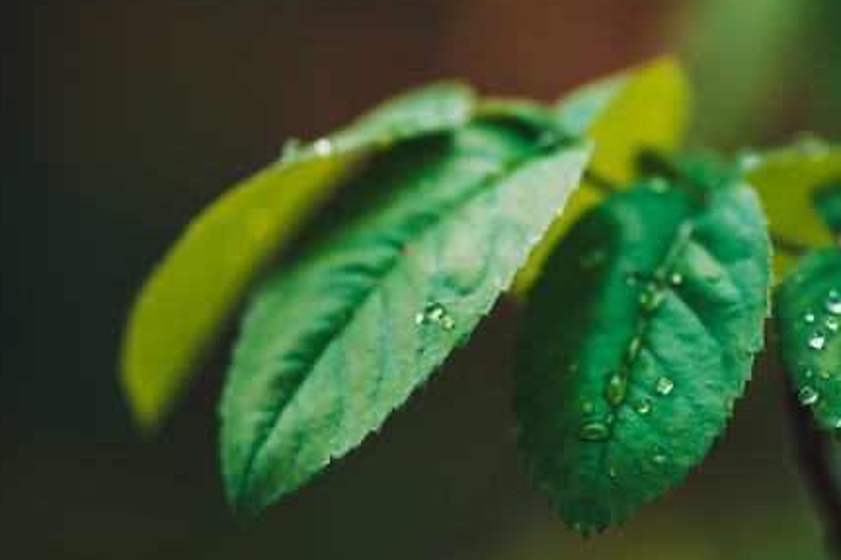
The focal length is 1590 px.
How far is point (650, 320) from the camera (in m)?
0.11
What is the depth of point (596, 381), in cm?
11.1
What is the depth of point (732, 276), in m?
0.12
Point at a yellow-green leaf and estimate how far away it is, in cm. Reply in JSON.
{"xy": [254, 244], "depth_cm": 13.6}
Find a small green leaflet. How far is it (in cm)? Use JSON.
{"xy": [381, 297], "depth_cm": 11.9}
